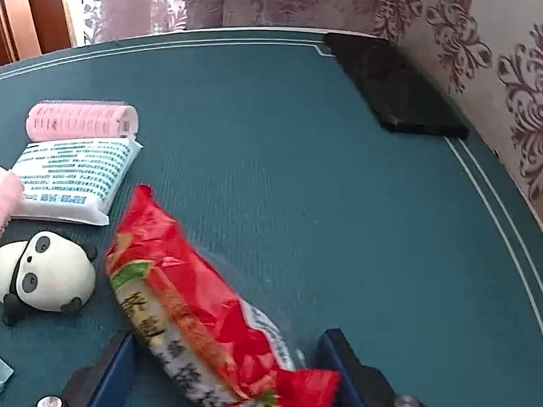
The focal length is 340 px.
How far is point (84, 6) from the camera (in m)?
0.293
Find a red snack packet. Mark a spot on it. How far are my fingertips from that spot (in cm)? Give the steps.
Where the fingertips would meet: pixel (230, 342), depth: about 12.9 cm
Red snack packet: pixel (211, 330), depth: about 10.3 cm
Forward = object depth - fingertip depth = 10.3 - 12.9 = -2.6 cm
Right of the fingertips: about -0.6 cm
Down from the fingertips: about -1.1 cm
Straight-line distance = sqrt(forward^2 + right^2 + down^2) = sqrt((-2.6)^2 + (-0.6)^2 + (-1.1)^2) = 2.9 cm
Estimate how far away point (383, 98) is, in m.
0.217
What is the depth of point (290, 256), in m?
0.148
